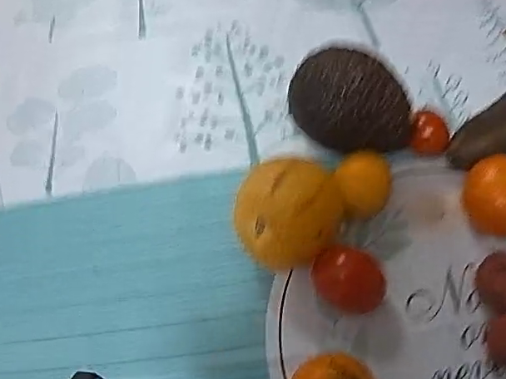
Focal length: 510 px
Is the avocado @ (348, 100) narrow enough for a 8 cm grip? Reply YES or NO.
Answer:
YES
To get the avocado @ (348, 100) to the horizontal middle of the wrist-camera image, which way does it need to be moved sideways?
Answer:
Left
